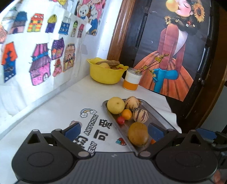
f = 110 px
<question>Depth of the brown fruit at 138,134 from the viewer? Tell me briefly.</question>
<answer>The brown fruit at 138,134 sits 9.3 inches from the camera.</answer>
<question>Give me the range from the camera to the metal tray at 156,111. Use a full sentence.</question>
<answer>The camera is separated from the metal tray at 156,111 by 15.7 inches.</answer>
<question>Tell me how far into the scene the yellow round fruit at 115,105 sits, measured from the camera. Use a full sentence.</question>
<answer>The estimated depth of the yellow round fruit at 115,105 from the camera is 12.6 inches.</answer>
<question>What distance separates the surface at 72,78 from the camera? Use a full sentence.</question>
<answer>Looking through the camera, the surface at 72,78 is about 16.9 inches away.</answer>
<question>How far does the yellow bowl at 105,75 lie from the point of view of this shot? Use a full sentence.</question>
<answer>Measured from the camera, the yellow bowl at 105,75 is 19.0 inches away.</answer>
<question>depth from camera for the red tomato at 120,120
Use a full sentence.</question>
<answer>Measured from the camera, the red tomato at 120,120 is 12.1 inches away.</answer>
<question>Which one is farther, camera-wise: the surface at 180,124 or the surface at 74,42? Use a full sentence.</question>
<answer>Comparing the surface at 180,124 with the surface at 74,42, the object at greater depth is the surface at 180,124.</answer>
